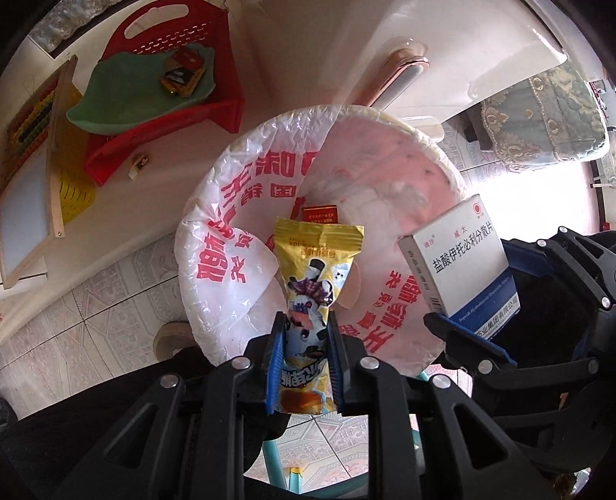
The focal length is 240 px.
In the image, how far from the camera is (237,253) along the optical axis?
7.90 inches

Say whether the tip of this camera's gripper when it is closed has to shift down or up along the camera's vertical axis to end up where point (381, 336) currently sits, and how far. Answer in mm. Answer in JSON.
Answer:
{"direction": "down", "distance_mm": 55}

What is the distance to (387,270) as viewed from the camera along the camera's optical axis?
0.319 meters

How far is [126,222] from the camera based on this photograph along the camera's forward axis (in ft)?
0.855

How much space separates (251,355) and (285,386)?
29mm

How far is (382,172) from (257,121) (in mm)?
173

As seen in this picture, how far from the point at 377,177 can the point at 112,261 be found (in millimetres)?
399

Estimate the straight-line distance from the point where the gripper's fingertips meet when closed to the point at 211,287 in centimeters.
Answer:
7.8

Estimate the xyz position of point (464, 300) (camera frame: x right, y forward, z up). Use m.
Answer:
(0.089, 0.109, -0.023)

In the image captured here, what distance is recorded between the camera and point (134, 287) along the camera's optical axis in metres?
0.360

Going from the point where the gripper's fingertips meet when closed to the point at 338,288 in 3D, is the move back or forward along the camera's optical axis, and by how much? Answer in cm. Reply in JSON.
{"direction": "back", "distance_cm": 2.7}

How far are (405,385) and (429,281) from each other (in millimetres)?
62

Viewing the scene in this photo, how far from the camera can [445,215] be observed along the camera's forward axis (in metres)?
0.111

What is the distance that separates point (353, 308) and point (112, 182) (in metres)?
0.402

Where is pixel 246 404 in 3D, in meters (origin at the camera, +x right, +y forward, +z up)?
(-0.019, 0.063, -0.046)

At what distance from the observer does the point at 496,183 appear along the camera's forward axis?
0.492 metres

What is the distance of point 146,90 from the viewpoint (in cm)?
22.2

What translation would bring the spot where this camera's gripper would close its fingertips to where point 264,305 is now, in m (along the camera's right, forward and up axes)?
(-0.041, 0.101, -0.011)

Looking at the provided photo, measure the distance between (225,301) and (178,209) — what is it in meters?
0.177

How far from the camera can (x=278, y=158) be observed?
17.8cm

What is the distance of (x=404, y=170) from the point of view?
210 millimetres

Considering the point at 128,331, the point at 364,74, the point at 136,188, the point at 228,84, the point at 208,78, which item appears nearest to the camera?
the point at 364,74

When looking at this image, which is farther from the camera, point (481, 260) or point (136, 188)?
point (136, 188)

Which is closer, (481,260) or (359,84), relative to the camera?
(481,260)

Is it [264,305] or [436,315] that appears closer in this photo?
[436,315]

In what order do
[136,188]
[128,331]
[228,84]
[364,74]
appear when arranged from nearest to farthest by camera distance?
[364,74]
[228,84]
[136,188]
[128,331]

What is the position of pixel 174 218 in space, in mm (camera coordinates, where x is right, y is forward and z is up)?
(-174, 278, 54)
